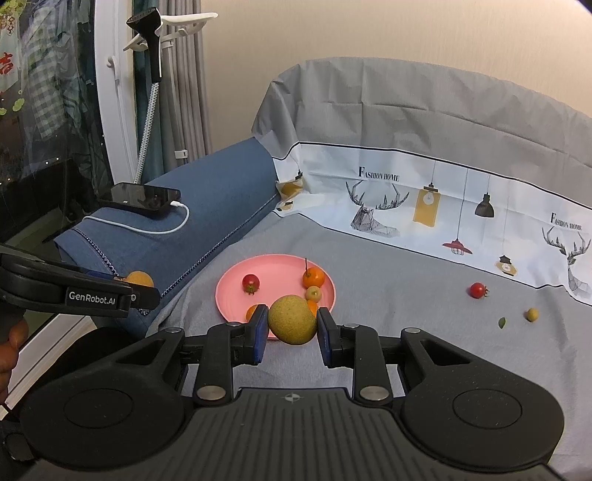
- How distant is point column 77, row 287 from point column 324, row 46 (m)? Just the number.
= 0.984
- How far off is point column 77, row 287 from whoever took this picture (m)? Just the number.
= 0.110
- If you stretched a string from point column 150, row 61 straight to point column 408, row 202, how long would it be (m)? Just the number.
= 0.893
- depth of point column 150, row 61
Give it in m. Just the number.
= 0.639
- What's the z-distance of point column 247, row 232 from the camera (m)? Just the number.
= 0.655
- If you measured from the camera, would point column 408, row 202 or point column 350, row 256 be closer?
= point column 350, row 256
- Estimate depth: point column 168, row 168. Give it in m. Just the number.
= 0.931
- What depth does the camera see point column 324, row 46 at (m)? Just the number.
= 0.760
